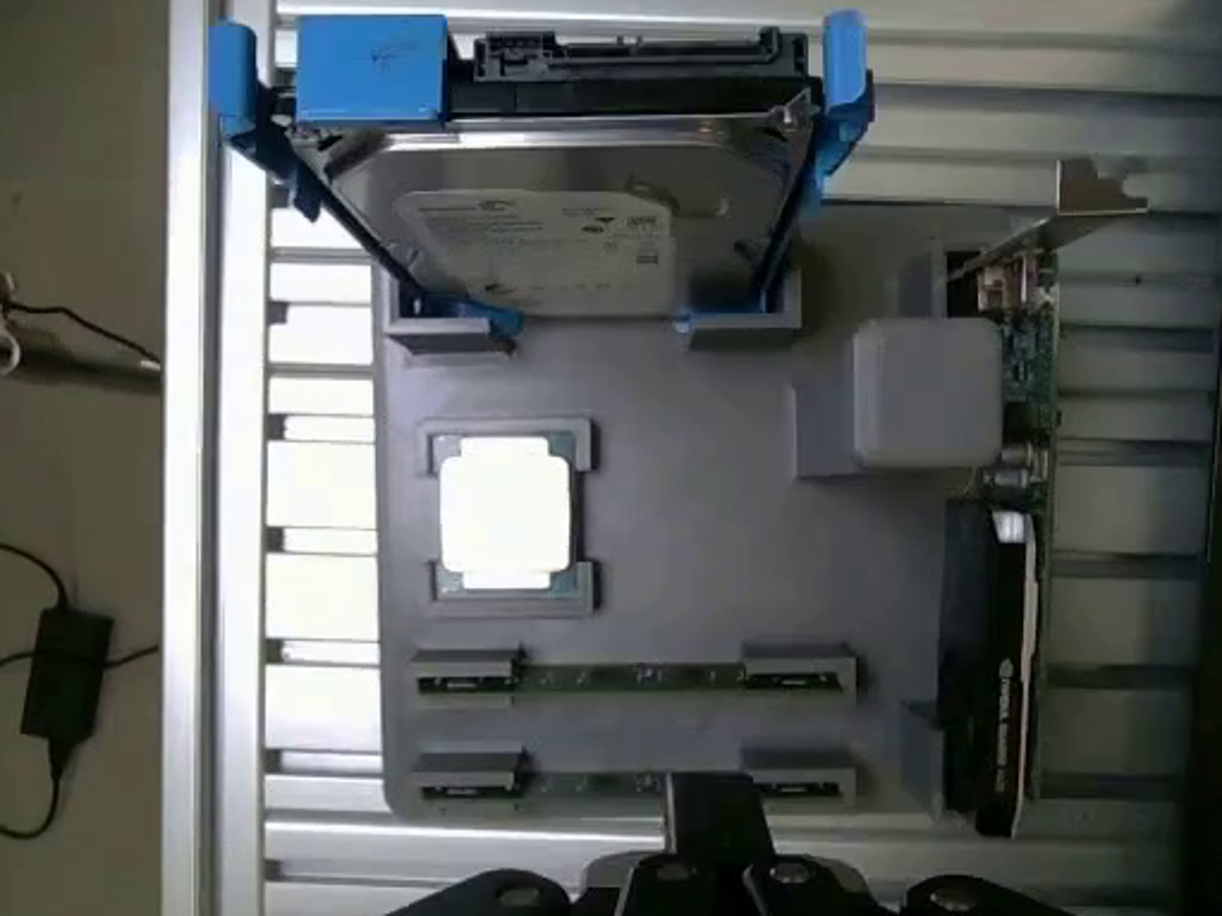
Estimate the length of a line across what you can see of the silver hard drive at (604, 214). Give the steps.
True span ≈ 9.7 cm
Opposite edges: (375, 232), (792, 200)
Span in the image = √((792 - 375)² + (232 - 200)²) = 418 px
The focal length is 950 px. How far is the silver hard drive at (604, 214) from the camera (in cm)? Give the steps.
Distance = focal length · true span / span in the image = 950 · 9.7 / 418 = 22.0 cm
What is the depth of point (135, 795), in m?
1.204
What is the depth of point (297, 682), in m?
0.334
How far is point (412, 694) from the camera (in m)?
0.323
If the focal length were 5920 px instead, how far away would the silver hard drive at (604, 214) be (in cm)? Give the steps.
Distance = focal length · true span / span in the image = 5920 · 9.7 / 418 = 137.4 cm
